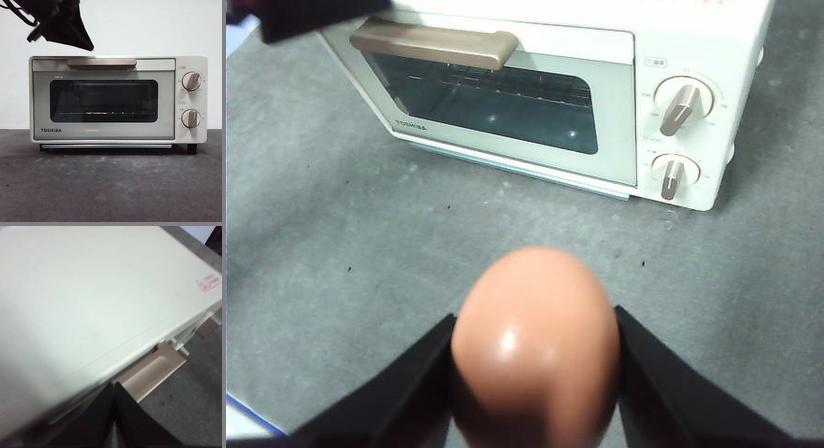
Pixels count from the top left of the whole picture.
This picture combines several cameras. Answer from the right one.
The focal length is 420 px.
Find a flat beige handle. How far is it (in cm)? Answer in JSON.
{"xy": [436, 44], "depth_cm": 29.6}
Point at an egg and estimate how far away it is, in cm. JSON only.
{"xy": [534, 348], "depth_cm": 8.7}
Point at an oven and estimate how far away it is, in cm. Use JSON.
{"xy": [544, 104], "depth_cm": 47.9}
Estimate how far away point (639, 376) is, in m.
0.089
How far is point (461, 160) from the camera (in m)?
0.493
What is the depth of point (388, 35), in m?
0.315
